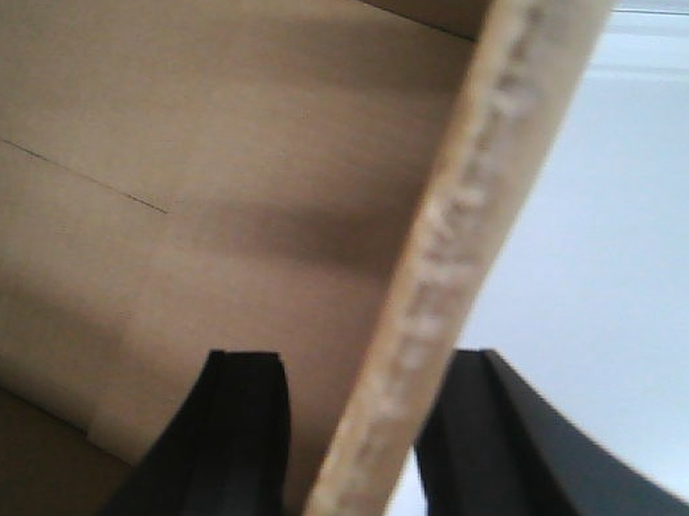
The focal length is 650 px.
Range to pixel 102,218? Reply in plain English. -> In camera coordinates, pixel 102,218 has a depth of 32.2 centimeters.
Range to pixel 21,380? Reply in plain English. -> In camera coordinates, pixel 21,380 has a depth of 33.3 centimeters.
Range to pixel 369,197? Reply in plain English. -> In camera coordinates, pixel 369,197 has a depth of 29.6 centimeters.
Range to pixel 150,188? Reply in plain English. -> In camera coordinates, pixel 150,188 has a depth of 31.6 centimeters.
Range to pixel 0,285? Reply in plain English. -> In camera coordinates, pixel 0,285 has a depth of 33.3 centimeters.
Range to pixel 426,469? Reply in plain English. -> In camera coordinates, pixel 426,469 has a depth of 9.5 centimeters.
